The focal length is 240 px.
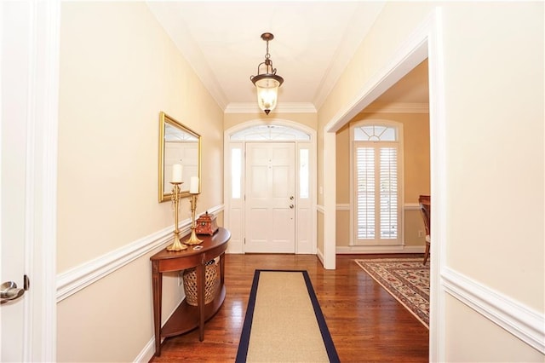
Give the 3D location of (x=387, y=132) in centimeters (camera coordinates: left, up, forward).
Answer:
(-220, 93, 457)

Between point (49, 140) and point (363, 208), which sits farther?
point (363, 208)

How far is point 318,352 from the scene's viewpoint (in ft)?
6.18

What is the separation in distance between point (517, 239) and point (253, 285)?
280 centimetres

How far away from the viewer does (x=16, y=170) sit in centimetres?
91

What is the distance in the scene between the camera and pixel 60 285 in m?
1.03

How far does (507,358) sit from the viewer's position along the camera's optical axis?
83cm

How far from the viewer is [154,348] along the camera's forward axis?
1.86 meters

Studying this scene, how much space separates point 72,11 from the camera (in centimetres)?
109

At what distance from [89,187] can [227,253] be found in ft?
11.5

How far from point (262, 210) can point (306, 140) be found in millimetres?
1568

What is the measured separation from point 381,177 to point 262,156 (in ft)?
7.40

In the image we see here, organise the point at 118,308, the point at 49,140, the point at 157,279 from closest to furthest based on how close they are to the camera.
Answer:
1. the point at 49,140
2. the point at 118,308
3. the point at 157,279

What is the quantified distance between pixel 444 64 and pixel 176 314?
2.64 meters

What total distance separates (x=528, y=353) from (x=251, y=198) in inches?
155

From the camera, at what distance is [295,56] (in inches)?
105

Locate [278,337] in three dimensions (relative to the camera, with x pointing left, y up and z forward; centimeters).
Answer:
(-5, -133, 205)

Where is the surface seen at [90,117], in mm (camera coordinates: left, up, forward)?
(910, 322, 1201)

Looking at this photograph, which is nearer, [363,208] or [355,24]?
[355,24]

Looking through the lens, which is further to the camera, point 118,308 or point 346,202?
point 346,202

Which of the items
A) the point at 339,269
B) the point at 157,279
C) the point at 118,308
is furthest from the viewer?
the point at 339,269

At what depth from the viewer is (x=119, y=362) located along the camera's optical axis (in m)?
1.46

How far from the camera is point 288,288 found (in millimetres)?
2996
